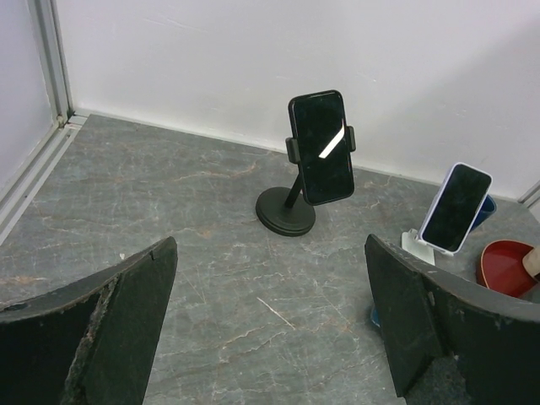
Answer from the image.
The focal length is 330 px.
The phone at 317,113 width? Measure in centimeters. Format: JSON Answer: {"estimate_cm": 6.9}
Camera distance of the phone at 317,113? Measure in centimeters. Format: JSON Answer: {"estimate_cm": 43.6}
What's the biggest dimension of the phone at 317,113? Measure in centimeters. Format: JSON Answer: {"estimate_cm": 14.9}
